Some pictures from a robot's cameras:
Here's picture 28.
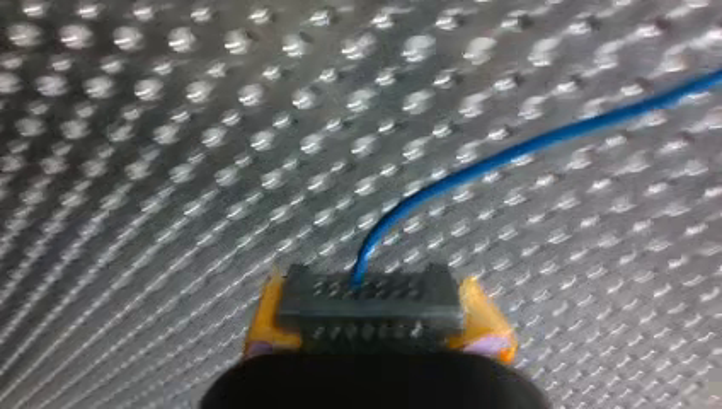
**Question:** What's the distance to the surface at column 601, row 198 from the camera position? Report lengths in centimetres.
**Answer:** 19.9

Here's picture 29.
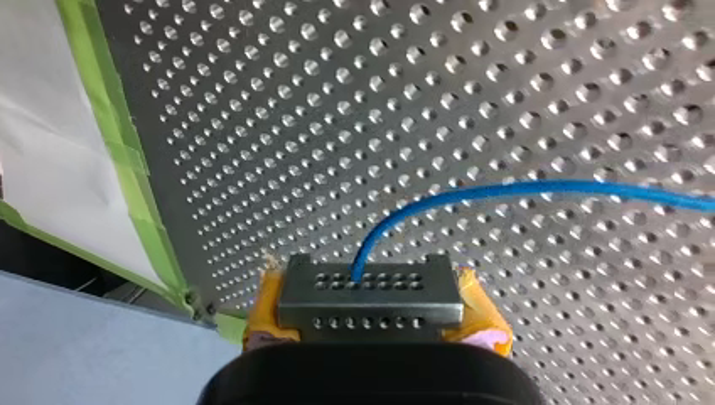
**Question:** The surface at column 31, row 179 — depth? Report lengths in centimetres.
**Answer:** 58.0

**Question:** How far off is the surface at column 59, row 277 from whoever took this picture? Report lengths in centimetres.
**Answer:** 102.4

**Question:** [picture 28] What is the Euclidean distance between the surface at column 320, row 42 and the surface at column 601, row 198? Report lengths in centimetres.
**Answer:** 12.1

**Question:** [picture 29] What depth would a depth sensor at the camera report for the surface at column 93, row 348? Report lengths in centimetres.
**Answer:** 66.6

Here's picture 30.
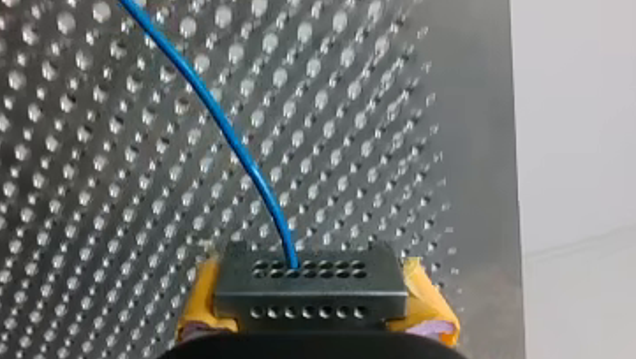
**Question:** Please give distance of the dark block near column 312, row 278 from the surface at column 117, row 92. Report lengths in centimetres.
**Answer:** 22.9

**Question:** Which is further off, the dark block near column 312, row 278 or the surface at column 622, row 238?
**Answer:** surface at column 622, row 238

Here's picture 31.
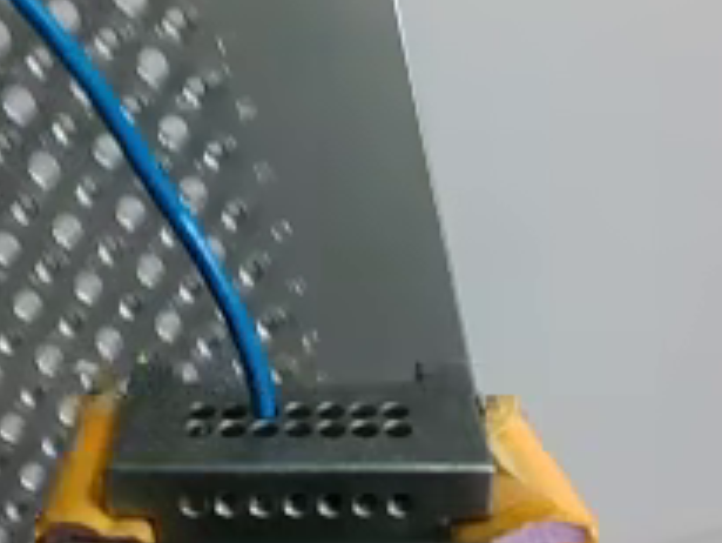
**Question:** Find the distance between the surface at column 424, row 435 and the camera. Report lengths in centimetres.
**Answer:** 11.7

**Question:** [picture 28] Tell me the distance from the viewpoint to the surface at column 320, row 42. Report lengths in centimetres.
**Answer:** 17.2

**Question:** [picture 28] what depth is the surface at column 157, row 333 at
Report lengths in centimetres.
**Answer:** 31.9

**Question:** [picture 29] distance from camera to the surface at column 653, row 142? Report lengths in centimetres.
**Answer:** 22.3

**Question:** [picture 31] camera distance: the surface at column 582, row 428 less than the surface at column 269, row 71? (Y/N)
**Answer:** N

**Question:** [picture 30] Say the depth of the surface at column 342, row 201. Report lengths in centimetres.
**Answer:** 35.4

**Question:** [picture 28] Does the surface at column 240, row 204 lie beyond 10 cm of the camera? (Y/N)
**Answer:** Y

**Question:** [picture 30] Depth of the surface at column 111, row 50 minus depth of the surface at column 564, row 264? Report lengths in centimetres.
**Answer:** -11.6

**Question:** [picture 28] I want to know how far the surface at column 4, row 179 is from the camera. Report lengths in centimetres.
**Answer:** 24.1

